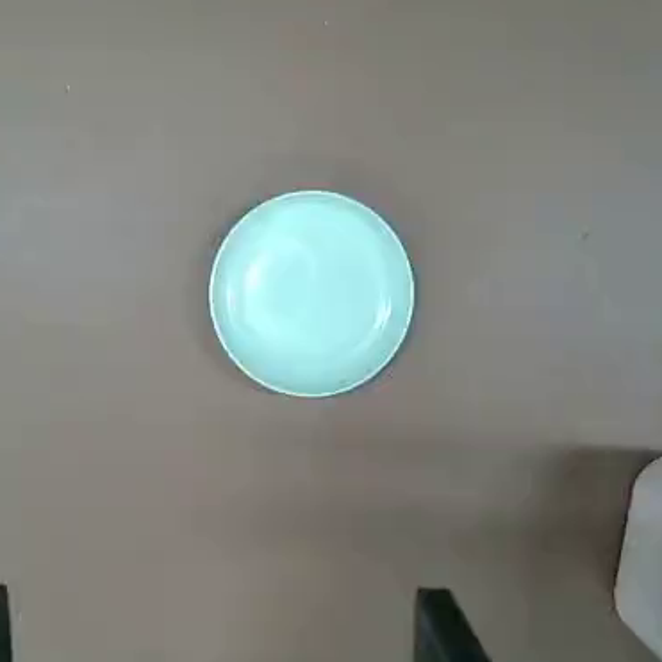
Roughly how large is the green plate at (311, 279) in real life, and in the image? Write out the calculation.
True size ≈ 20.0 cm
Edge pixels: (311, 191), (311, 397)
Size in pixels = 397 - 191 = 206 px
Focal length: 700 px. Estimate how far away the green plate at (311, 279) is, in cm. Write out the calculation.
Depth = focal length · true size / size in pixels = 700 · 20.0 / 206 = 68.0 cm
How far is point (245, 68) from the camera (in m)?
0.68
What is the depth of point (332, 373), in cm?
68.8
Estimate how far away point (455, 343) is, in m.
0.71
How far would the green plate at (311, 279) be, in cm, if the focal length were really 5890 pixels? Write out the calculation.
Depth = focal length · true size / size in pixels = 5890 · 20.0 / 206 = 571.8 cm
